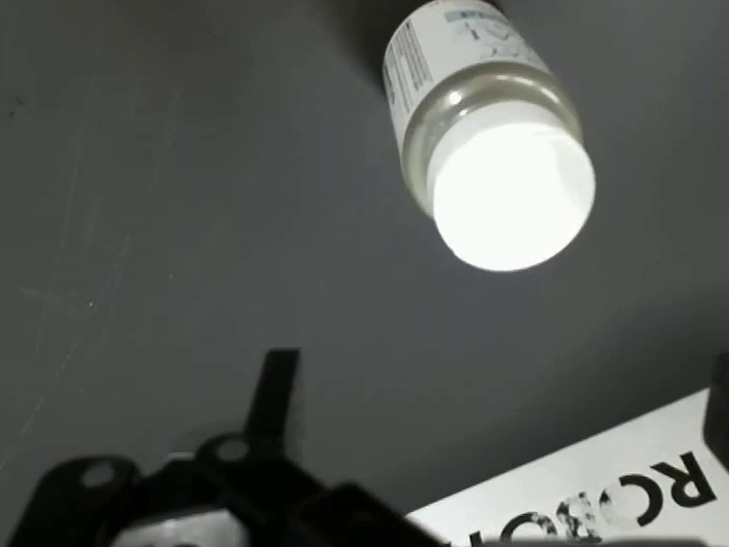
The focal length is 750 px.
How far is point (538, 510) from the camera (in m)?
0.374
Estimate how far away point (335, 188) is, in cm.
30.2
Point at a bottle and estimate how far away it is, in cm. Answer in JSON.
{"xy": [485, 122], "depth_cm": 18.4}
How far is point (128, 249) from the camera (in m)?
0.310
